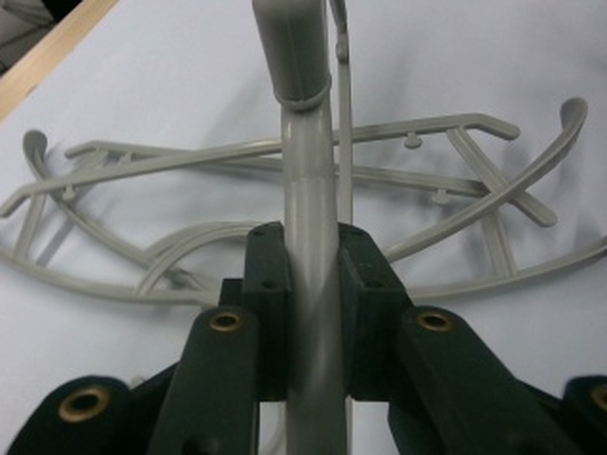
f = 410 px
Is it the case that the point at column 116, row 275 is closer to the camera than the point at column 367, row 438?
no
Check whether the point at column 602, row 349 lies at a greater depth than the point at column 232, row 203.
no
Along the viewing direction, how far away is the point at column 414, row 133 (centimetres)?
29.1 centimetres
